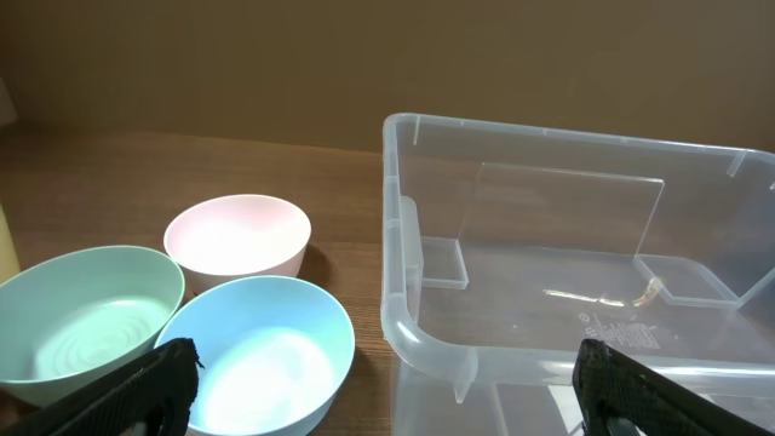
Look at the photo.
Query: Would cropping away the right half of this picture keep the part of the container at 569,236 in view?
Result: no
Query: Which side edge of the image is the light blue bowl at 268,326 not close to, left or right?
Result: right
